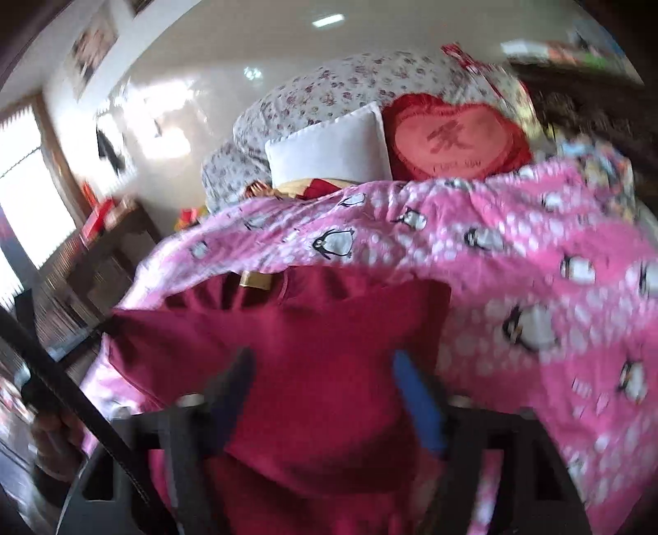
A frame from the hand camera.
Let me know whether the spot at pixel x=145, y=274 is farther from the camera than 83 centimetres.
no
Depth to the spot at pixel x=279, y=247, please. Answer in cm.
34.6
For this image, determine the depth of the spot at pixel x=514, y=289. Answer in cm.
18.1
Depth to the spot at pixel x=357, y=210, please. Answer in cm.
35.7
What's the straight distance from the spot at pixel x=145, y=274 over to the spot at pixel x=464, y=268, in cm?
72.2
